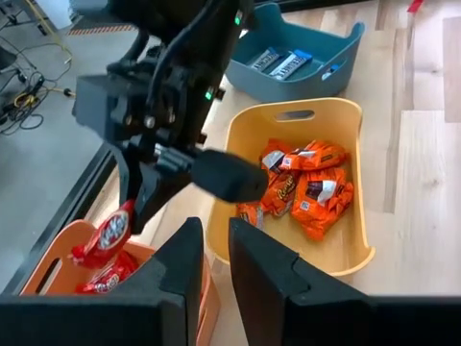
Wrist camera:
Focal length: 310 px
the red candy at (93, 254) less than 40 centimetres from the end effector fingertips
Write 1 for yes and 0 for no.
1
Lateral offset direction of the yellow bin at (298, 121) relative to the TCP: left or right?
right
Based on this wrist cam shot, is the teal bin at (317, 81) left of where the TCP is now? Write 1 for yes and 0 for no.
0
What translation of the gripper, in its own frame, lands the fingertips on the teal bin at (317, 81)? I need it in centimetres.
right 15.4 centimetres / up 3.4 centimetres / forward 31.5 centimetres
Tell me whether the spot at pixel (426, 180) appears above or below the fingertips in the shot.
above
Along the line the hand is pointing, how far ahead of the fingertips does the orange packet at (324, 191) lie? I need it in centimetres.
20.0 centimetres
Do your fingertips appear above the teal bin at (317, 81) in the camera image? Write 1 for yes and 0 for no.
0
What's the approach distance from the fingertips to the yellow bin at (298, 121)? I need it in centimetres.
28.1 centimetres
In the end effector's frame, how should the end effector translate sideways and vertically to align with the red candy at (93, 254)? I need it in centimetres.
left 8.9 centimetres / down 9.4 centimetres
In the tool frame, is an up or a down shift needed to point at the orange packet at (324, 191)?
down
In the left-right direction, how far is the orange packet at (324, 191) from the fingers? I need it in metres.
right 0.130 metres
